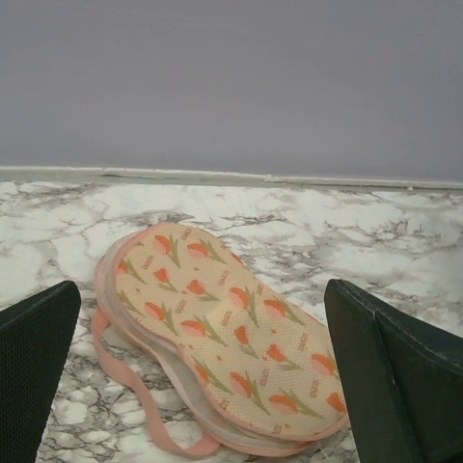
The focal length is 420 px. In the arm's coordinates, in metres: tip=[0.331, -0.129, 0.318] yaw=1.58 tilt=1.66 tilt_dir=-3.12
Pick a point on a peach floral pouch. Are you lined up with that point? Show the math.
Peach floral pouch: at (203, 294)
Where the gripper would land if it went straight down: below the image
Offset right in the image ≈ 0.035 m
Offset up in the image ≈ 0.205 m
Image right, in the arm's axes = (cos(yaw), sin(yaw)) = (cos(1.58), sin(1.58)) = (-0.009, 1.000)
Image up, in the arm's axes = (-sin(yaw), cos(yaw)) = (-1.000, -0.009)
Move = offset right * image right + offset up * image up = 0.035 * (-0.009, 1.000) + 0.205 * (-1.000, -0.009) = (-0.205, 0.033) m
Target = tip + move = (0.331, -0.129) + (-0.205, 0.033) = (0.126, -0.096) m
Distance to move = sqrt((-0.205)^2 + 0.033^2) = 0.208 m
Lined up (within 0.02 m)? 0.208 >= 0.02, so no
